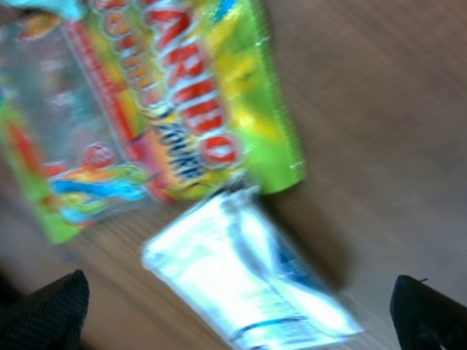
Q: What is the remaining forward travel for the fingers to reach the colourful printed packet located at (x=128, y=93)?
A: 94 millimeters or so.
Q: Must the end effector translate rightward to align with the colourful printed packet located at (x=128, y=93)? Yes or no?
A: No.
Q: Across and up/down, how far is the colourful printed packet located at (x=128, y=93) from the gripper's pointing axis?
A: The gripper should go 58 millimeters to the left and 41 millimeters up.
